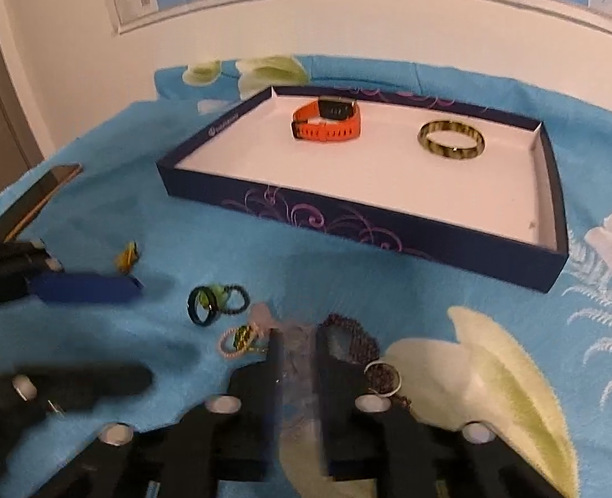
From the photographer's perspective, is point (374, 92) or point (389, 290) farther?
point (374, 92)

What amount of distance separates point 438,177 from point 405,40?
0.706 ft

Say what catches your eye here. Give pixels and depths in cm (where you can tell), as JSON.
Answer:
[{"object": "hair tie", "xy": [213, 302]}, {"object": "gold-brown bangle", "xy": [453, 138]}, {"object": "clear beaded bracelet", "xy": [297, 373]}, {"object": "pink-green ring", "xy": [238, 340]}, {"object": "orange watch", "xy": [327, 122]}, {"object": "phone", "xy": [35, 202], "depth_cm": 30.4}]

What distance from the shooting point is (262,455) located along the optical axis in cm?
6.6

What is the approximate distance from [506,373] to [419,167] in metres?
0.177

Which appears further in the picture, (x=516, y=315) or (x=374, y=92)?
(x=374, y=92)

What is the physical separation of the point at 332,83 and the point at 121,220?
30.2 centimetres

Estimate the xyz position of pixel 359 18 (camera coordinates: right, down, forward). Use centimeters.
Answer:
(6.8, -28.1, 35.3)

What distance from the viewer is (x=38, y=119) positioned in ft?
3.129

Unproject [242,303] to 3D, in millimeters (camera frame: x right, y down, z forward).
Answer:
(-35, 30, 187)

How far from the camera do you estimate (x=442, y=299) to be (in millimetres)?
173

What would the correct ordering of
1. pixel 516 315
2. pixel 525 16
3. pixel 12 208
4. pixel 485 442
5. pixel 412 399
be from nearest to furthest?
pixel 485 442 → pixel 412 399 → pixel 516 315 → pixel 525 16 → pixel 12 208

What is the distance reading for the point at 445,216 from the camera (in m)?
0.218

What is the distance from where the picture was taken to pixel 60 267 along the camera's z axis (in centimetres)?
14.2

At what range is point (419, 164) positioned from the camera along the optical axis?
10.43 inches

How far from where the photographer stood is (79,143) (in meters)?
0.429

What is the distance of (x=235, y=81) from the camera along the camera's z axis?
472mm

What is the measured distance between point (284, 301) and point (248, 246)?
5.2cm
